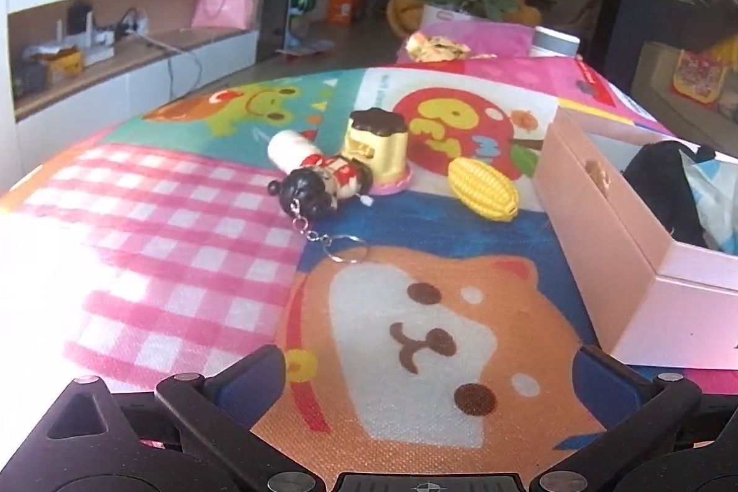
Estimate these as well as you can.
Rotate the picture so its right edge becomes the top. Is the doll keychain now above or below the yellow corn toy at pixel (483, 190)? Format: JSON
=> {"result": "below"}
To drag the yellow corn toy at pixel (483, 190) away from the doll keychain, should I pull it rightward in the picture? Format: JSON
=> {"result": "yes"}
